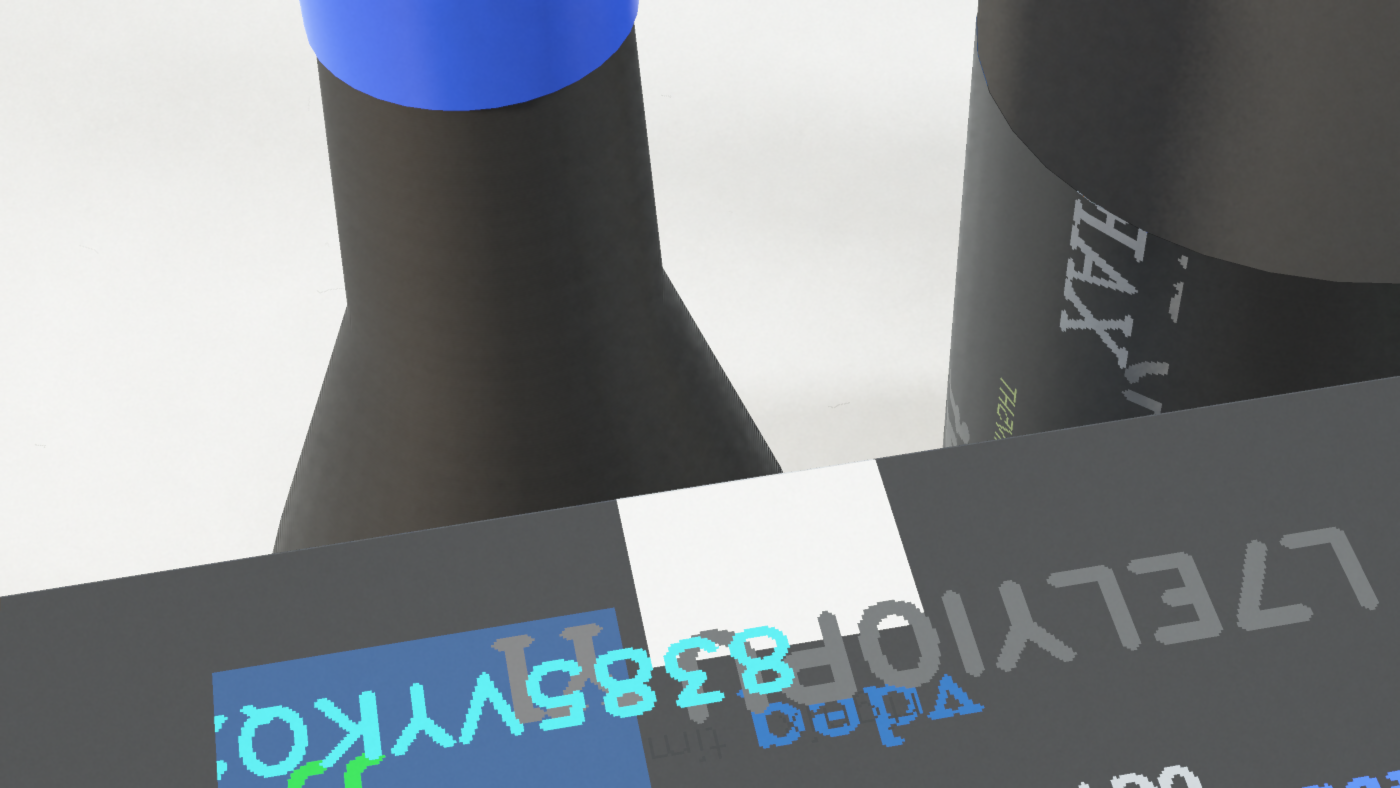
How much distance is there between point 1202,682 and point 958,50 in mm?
400

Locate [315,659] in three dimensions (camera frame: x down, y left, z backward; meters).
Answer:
(0.018, 0.026, -0.156)

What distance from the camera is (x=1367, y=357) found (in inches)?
10.69

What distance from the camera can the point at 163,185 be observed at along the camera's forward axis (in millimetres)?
514

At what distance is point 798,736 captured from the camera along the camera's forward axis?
0.15 meters

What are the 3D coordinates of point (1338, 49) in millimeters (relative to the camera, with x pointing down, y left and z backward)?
(-36, -66, -240)

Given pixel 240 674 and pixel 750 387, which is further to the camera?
pixel 750 387

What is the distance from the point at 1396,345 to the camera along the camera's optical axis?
10.63 inches

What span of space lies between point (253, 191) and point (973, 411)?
237mm

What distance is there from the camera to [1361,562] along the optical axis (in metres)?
0.16

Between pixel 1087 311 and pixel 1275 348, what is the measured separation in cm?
2.4

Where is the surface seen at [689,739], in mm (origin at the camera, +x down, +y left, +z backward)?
(23, 1, -150)

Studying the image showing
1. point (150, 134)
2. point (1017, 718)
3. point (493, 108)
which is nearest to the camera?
point (1017, 718)

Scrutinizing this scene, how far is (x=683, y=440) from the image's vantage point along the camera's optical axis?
234mm

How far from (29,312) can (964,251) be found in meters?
0.25

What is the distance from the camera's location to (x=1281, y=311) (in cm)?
26.8

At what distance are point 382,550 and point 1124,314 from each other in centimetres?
14.1

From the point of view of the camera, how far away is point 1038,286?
0.29 meters

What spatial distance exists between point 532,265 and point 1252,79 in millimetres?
86

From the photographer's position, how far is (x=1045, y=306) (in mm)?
292

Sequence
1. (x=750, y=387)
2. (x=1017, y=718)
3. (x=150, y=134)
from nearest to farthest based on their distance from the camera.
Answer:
1. (x=1017, y=718)
2. (x=750, y=387)
3. (x=150, y=134)
